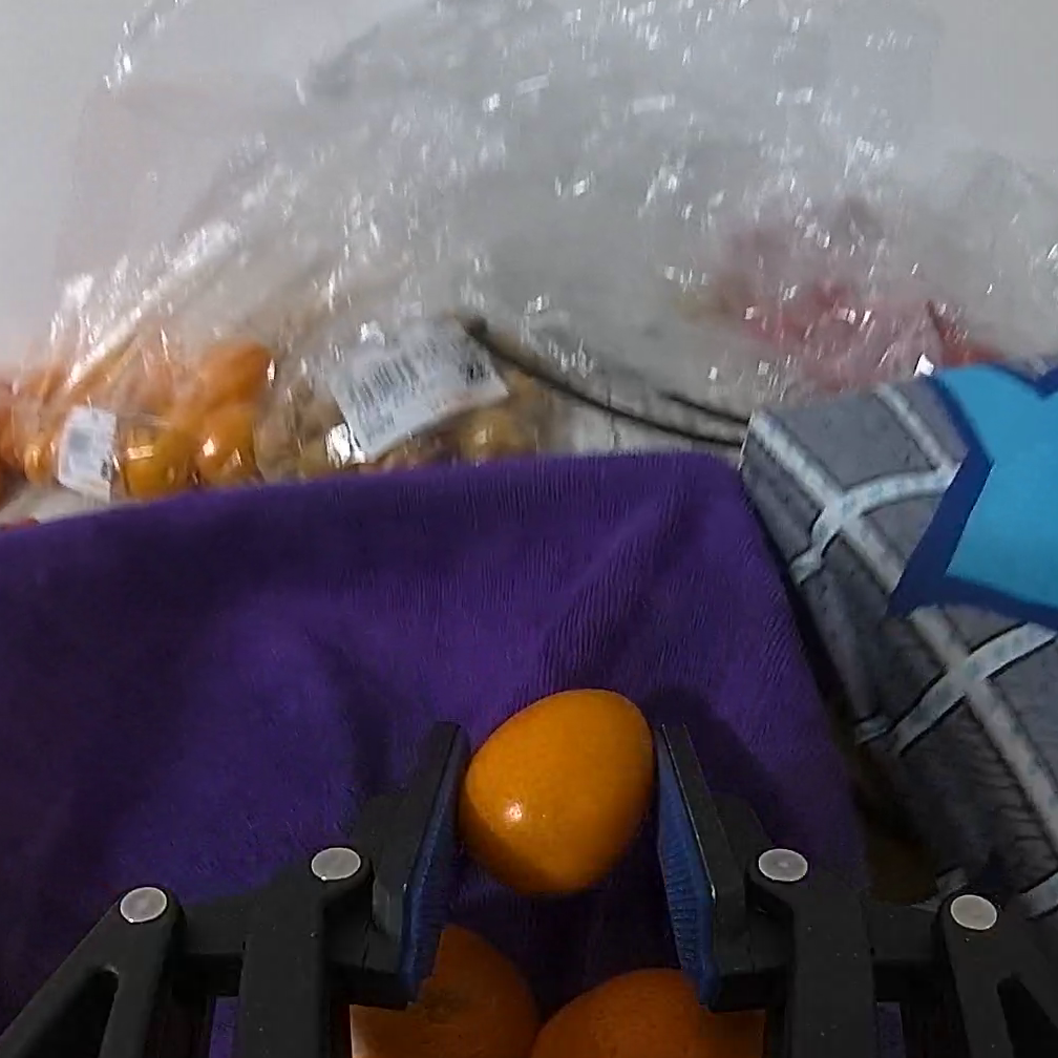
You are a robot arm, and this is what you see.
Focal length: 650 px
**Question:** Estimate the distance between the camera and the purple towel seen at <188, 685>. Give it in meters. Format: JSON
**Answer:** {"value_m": 0.167}

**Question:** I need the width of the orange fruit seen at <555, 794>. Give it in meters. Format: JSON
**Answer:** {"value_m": 0.030}

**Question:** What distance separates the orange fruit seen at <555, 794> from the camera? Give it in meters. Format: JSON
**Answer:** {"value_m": 0.098}

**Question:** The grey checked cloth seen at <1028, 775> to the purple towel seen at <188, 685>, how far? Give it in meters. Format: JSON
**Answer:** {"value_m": 0.207}

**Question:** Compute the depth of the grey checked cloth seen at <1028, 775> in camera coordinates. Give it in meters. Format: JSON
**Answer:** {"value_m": 0.086}

